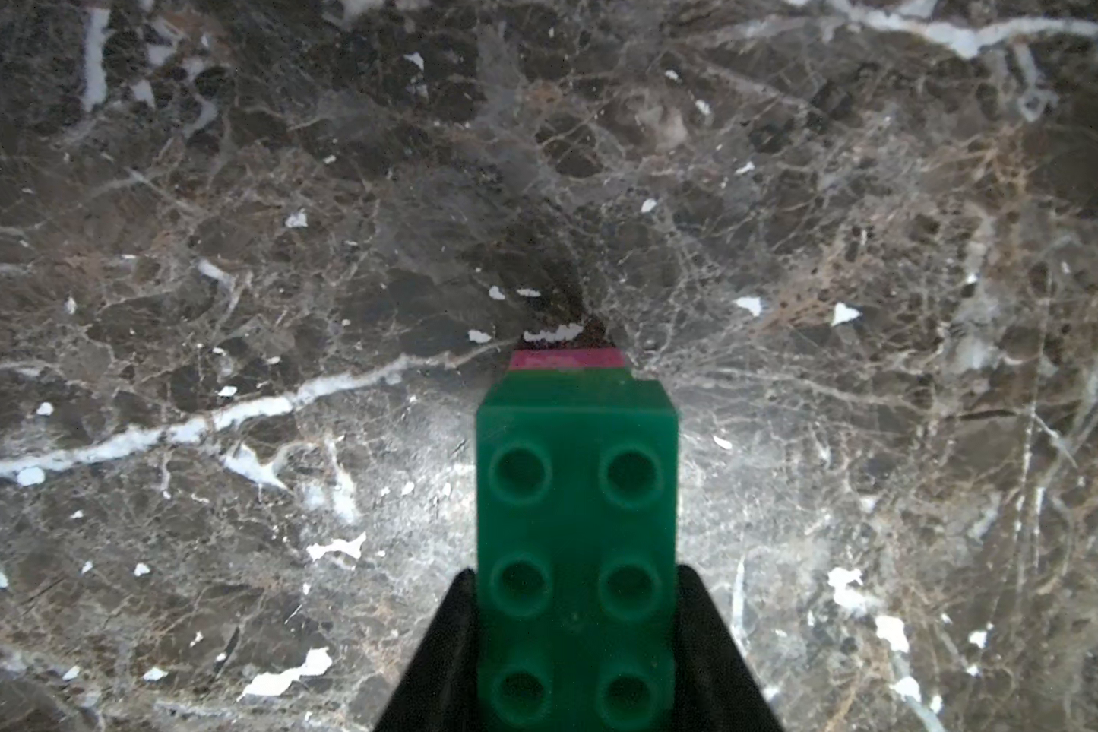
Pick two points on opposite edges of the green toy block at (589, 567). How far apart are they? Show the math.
Actual size ≈ 3.0 cm
Edges: (477, 567), (675, 567)
Size in the image = 675 − 477 = 198 px
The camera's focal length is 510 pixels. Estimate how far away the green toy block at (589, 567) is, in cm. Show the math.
Depth = focal length × actual size ÷ size in the image = 510 × 3.0 ÷ 198 = 7.7 cm
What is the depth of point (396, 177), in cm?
14.6
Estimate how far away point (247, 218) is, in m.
0.146
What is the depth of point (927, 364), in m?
0.154
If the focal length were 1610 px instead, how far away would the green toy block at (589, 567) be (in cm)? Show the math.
Depth = focal length × actual size ÷ size in the image = 1610 × 3.0 ÷ 198 = 24.4 cm
